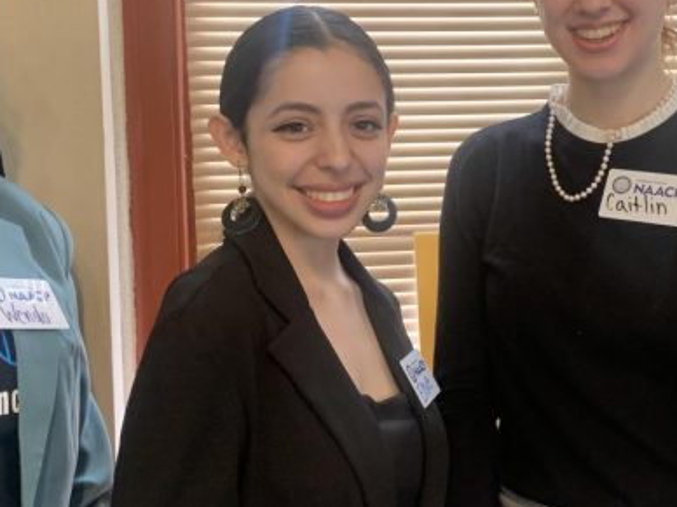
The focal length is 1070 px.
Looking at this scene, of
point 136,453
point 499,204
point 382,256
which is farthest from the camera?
point 382,256

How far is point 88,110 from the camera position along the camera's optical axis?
1650mm

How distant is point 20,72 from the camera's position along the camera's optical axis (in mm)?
1623

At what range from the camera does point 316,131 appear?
118 cm

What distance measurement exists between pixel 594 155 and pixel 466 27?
697mm

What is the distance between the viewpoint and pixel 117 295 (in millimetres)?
1839

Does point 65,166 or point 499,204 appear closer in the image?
point 499,204

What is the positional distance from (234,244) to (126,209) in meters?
0.72

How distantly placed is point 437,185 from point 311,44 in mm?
805

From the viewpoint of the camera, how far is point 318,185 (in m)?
1.19

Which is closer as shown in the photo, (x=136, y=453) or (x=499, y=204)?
(x=136, y=453)

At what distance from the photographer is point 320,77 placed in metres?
1.18

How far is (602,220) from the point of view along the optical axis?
4.19 ft

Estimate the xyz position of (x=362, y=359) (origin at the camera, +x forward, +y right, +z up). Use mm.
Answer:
(1240, 29, -122)

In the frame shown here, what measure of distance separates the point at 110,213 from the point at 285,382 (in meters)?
0.70

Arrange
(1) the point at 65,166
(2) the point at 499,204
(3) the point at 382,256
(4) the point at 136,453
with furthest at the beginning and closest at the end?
(3) the point at 382,256
(1) the point at 65,166
(2) the point at 499,204
(4) the point at 136,453

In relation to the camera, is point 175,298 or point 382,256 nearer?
point 175,298

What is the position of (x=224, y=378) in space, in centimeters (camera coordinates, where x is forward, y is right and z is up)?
(111, -11, -13)

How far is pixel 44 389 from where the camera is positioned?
4.07 ft

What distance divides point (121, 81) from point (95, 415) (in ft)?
2.18

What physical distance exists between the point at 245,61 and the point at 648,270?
0.53 metres

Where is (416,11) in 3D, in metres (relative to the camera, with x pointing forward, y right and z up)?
(1.91, 0.14, 0.44)

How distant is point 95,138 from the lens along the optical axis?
65.4 inches
